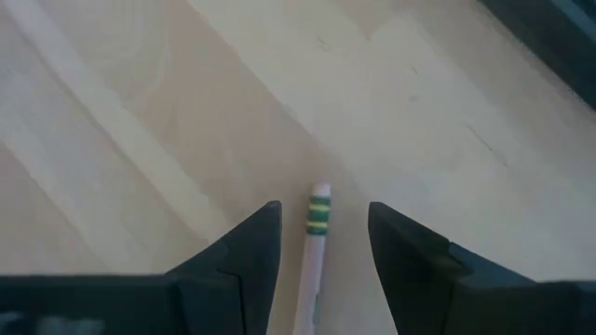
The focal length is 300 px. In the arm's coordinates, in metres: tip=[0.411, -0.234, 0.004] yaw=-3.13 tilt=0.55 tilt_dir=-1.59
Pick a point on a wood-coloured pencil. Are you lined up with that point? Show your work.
Wood-coloured pencil: at (315, 244)
Where the gripper would land: (321, 219)
Offset right in the picture: about -0.002 m
Offset up in the picture: about -0.009 m
Picture right, in the arm's axes = (cos(yaw), sin(yaw)) = (cos(-3.13), sin(-3.13)) = (-1.000, -0.012)
Picture up, in the arm's axes = (-sin(yaw), cos(yaw)) = (0.012, -1.000)
Move = offset right * picture right + offset up * picture up = -0.002 * (-1.000, -0.012) + (-0.009) * (0.012, -1.000) = (0.002, 0.009) m
Goal = tip + move = (0.411, -0.234) + (0.002, 0.009) = (0.413, -0.225) m
Length of the move = sqrt(0.002^2 + 0.009^2) = 0.009 m
Lined up (within 0.02 m)? 0.009 < 0.02, so yes
